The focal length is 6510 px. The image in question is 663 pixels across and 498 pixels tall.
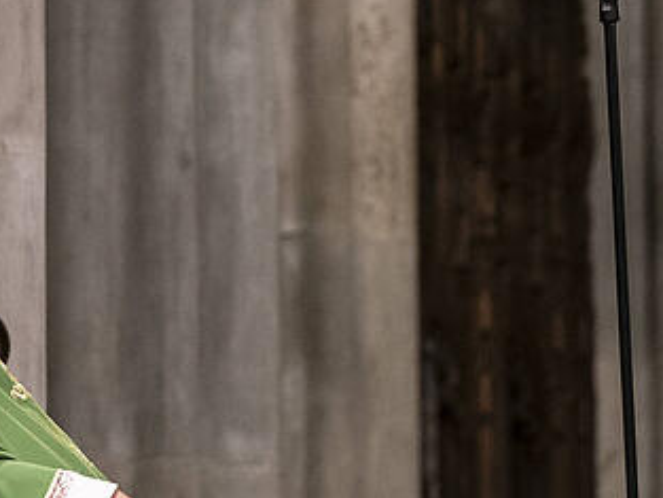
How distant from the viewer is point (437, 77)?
20.7 metres

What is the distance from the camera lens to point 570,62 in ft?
69.1

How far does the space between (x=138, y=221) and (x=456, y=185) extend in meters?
3.58

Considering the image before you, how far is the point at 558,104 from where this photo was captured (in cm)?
2104

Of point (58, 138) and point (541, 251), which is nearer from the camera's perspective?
point (58, 138)

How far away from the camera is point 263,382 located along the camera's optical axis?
1736cm

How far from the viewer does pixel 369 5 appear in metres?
19.2

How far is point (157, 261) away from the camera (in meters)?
17.3

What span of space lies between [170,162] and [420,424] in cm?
309

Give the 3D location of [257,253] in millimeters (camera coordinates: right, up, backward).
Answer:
(-199, -11, -17460)

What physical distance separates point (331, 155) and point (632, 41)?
229 cm

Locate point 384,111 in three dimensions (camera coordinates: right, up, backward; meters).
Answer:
(0.16, 0.41, -19.20)

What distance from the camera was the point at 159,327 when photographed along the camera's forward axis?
1720cm

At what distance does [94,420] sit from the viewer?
17.0 m

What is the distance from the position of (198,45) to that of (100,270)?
0.77 meters

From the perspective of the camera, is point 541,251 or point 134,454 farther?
point 541,251

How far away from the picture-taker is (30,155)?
15.8 m

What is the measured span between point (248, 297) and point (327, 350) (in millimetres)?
1391

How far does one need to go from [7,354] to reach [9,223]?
110 cm

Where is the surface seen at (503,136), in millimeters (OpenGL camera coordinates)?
(548, 359, -20856)
